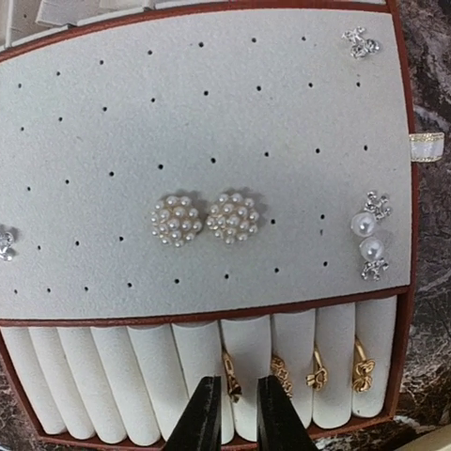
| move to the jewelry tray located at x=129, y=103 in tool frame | left 3 cm / up 8 cm / forward 3 cm |
